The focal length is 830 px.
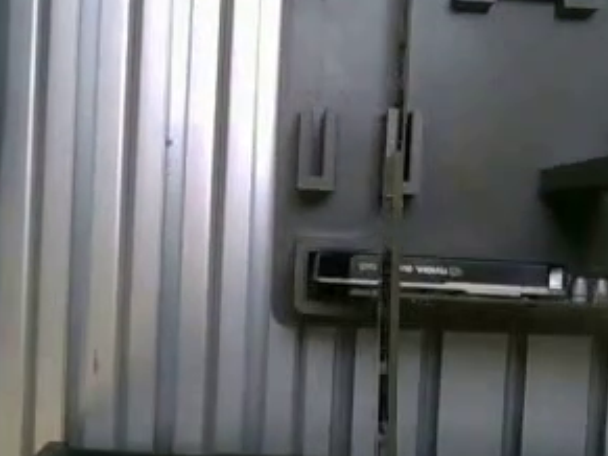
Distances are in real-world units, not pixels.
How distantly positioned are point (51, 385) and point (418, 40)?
223mm

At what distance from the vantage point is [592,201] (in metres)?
0.36

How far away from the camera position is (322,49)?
14.31 inches

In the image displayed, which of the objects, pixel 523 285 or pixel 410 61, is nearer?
pixel 523 285

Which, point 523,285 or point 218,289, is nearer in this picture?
point 523,285

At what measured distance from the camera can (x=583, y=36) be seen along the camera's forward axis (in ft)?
1.20

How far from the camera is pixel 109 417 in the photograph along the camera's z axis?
14.37 inches

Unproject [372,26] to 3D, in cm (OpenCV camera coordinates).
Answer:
(3.0, -8.8, 36.4)

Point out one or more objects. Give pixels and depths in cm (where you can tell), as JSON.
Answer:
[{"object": "grey fixture tray", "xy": [487, 72], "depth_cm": 36.5}, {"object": "ram", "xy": [389, 362]}]

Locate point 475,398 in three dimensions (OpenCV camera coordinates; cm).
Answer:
(7.8, 7.8, 37.1)

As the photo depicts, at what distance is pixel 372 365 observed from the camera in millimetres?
370

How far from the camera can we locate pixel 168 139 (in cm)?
37.0

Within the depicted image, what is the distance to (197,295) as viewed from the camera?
1.208 ft

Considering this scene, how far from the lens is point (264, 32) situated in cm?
37.3

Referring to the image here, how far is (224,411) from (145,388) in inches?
1.45

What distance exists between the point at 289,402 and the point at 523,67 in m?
0.18

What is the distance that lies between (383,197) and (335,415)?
0.10 meters
